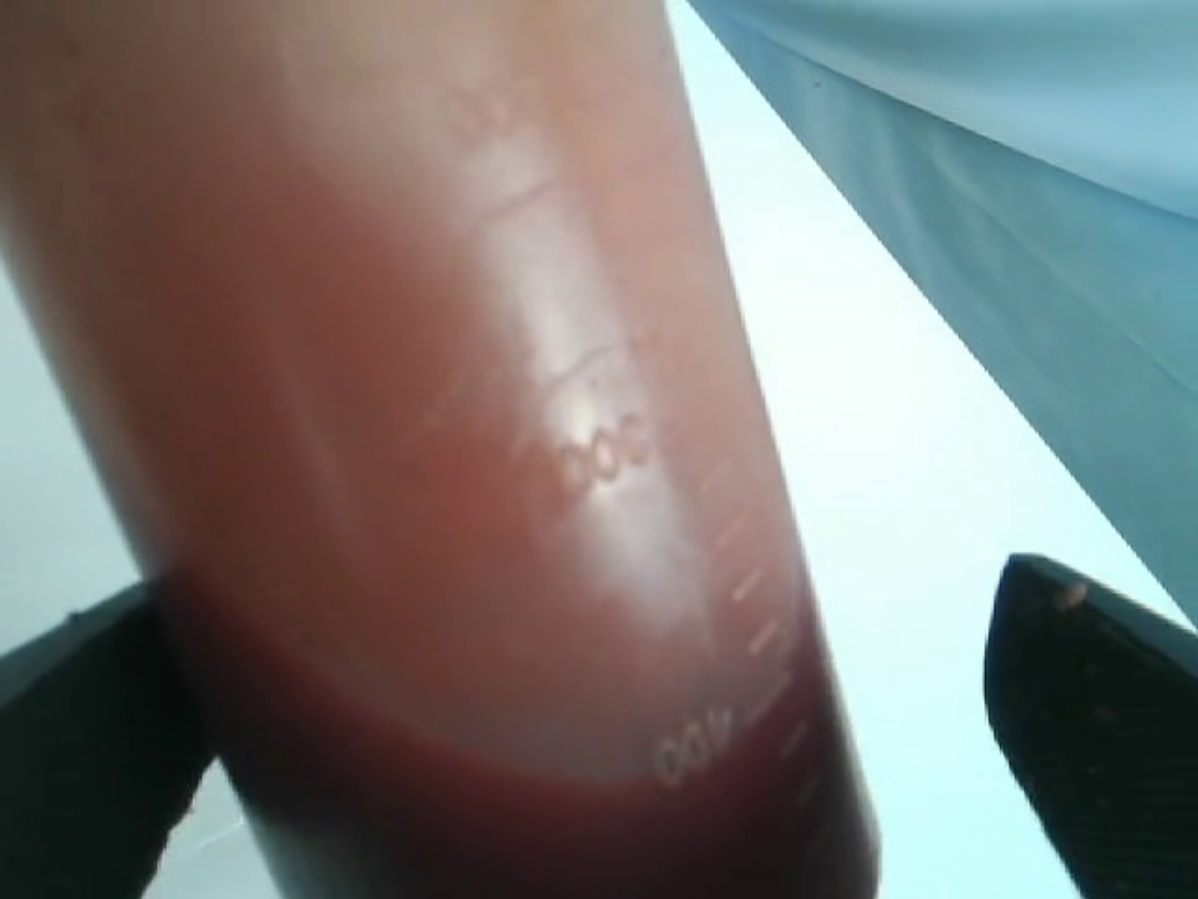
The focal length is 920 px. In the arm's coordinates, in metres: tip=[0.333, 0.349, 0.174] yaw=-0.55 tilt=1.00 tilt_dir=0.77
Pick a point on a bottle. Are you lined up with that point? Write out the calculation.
Bottle: at (431, 412)
Where the gripper would land, going straight down: (345, 879)
Offset right in the image ~ -0.034 m (as if seen from straight overhead; perspective puts the point's pixel right of the landing spot)
Offset up in the image ~ 0.006 m
Image right, in the arm's axes = (cos(yaw), sin(yaw)) = (cos(-0.55), sin(-0.55)) = (0.853, -0.523)
Image up, in the arm's axes = (-sin(yaw), cos(yaw)) = (0.523, 0.853)
Move = offset right * image right + offset up * image up = -0.034 * (0.853, -0.523) + 0.006 * (0.523, 0.853) = (-0.026, 0.023) m
Goal = tip + move = (0.333, 0.349) + (-0.026, 0.023) = (0.307, 0.372) m
Length of the move = sqrt((-0.026)**2 + 0.023**2) = 0.035 m
Lined up (within 0.02 m)? 0.035 >= 0.02, so no
